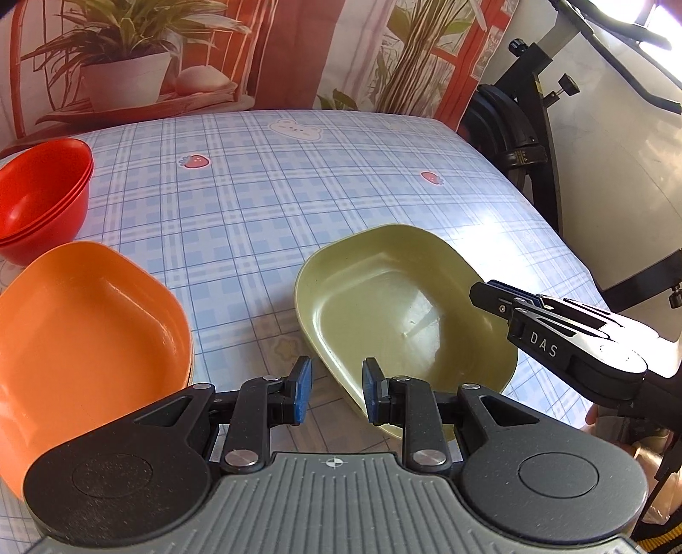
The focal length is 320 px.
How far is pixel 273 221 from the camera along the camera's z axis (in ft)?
0.83

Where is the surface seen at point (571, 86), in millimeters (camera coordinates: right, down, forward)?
(535, -452, 457)

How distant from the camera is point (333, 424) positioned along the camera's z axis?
17.5 cm

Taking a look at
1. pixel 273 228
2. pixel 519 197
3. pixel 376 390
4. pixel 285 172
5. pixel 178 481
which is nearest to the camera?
pixel 178 481

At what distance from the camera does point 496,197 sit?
390mm

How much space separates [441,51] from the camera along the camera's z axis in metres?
0.48

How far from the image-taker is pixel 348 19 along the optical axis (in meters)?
0.39

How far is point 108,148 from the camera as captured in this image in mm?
264

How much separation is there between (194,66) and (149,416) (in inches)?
19.65

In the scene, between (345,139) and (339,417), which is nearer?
(339,417)

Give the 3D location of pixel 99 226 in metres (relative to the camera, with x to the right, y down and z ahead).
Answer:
(-0.193, -0.050, 0.206)

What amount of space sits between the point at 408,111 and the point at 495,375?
0.60m

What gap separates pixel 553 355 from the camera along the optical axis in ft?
0.42

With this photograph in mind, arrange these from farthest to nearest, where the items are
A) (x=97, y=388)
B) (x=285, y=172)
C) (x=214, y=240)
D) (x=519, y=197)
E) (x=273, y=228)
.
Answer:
(x=519, y=197) → (x=285, y=172) → (x=273, y=228) → (x=214, y=240) → (x=97, y=388)

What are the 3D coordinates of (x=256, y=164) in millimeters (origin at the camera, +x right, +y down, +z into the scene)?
(-78, -122, 295)

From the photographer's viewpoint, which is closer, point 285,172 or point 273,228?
point 273,228

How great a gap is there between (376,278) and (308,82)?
441 millimetres

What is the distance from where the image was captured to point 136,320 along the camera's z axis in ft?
0.53

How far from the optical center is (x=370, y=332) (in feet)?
0.67

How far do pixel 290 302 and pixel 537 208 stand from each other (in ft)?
2.36

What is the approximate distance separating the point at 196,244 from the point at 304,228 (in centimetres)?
8.8

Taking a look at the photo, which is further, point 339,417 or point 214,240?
point 214,240

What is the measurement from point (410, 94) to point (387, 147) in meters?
0.30
